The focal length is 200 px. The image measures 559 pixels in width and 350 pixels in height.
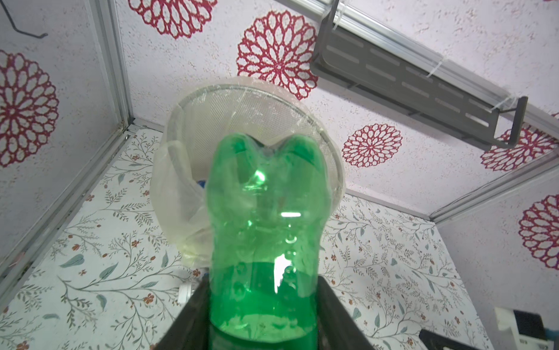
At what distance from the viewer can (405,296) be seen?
564mm

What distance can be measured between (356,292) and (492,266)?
49.9cm

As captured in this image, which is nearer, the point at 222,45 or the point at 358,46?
the point at 358,46

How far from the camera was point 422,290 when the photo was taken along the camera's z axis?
59.7 centimetres

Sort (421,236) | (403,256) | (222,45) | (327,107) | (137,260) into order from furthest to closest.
1. (421,236)
2. (403,256)
3. (327,107)
4. (222,45)
5. (137,260)

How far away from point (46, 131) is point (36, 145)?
0.030 m

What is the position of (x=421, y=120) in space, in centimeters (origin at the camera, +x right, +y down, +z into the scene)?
(30.1, -10.9, 44.5)

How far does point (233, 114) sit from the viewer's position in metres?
0.370

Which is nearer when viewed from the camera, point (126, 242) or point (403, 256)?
point (126, 242)

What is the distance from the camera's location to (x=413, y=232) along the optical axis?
28.64 inches

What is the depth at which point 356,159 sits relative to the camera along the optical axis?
2.221 feet

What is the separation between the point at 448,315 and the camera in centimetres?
58.3

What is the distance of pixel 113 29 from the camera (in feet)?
1.390

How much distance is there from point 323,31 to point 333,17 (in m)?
0.026

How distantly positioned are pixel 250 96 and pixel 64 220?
435 mm

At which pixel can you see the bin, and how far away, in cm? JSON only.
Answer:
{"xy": [243, 98], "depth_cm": 35.8}

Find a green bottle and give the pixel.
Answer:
(268, 213)

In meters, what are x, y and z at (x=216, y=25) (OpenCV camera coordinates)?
(-0.140, -0.308, 0.430)

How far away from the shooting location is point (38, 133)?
0.341m
